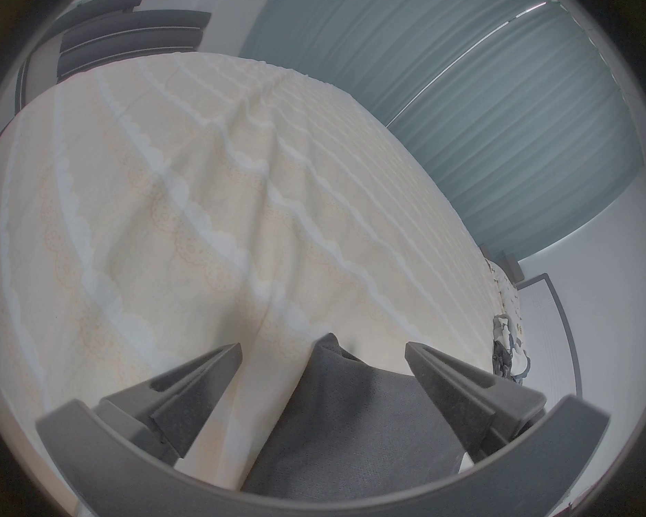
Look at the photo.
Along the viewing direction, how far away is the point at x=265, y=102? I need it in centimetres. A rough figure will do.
Around 23 cm.
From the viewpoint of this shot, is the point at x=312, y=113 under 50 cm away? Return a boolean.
True
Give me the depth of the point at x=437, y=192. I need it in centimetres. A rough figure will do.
Around 79 cm.
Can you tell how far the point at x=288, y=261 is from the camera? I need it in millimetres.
Around 134 mm.
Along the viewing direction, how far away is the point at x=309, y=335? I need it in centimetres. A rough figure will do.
Around 12 cm.
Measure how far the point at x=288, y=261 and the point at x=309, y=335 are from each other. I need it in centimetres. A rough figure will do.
Around 6 cm.
